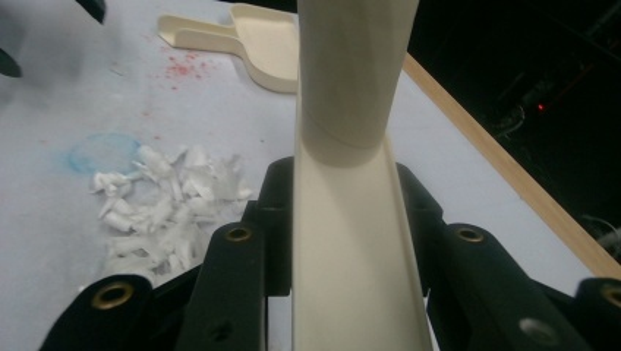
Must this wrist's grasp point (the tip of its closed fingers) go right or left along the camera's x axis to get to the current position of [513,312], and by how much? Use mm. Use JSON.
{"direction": "right", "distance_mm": 24}

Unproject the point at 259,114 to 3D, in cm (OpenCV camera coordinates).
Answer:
(-4.8, -5.8, 30.5)

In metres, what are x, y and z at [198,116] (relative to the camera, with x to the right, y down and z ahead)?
(-0.097, -0.051, 0.277)

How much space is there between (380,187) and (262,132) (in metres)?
0.22

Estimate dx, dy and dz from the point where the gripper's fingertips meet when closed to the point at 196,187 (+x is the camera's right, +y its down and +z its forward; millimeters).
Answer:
(-87, 2, 108)

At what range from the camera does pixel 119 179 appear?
20.7cm

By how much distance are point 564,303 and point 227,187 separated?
20.0 cm

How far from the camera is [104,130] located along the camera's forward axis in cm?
23.5

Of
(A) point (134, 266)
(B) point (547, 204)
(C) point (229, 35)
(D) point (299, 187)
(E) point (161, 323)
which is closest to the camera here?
(E) point (161, 323)

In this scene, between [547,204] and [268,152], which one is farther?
[547,204]

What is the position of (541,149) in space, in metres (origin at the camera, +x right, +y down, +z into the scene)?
(1.169, -0.128, 1.597)

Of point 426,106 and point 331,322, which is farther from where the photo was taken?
point 426,106

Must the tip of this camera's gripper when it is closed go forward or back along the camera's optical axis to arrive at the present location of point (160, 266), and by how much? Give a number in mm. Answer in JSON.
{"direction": "forward", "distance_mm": 66}

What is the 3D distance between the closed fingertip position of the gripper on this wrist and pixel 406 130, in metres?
0.28

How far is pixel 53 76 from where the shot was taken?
254 mm

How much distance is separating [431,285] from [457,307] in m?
0.01

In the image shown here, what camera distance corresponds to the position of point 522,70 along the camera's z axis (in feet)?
4.82

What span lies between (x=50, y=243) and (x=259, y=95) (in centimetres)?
21.4

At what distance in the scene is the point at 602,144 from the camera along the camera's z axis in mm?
1342

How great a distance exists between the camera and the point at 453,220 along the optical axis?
0.29 metres

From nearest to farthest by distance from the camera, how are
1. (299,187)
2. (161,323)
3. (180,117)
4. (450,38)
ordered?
(161,323) < (299,187) < (180,117) < (450,38)

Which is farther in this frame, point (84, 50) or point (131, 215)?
point (84, 50)

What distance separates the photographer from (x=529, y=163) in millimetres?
1649

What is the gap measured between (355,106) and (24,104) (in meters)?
0.26

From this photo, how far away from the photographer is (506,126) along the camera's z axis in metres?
1.66

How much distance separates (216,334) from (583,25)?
6.064 feet

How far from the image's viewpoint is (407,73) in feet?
1.60
